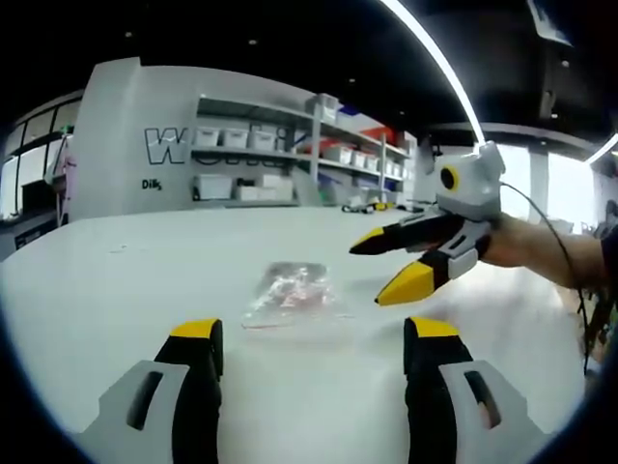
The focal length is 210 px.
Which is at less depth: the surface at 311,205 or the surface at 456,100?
the surface at 311,205
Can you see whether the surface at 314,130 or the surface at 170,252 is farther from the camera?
the surface at 314,130
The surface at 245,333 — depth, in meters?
approximately 0.15 m
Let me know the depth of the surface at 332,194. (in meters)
approximately 2.83 m
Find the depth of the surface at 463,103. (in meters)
approximately 2.11 m
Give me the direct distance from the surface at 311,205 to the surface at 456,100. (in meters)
approximately 3.63 m
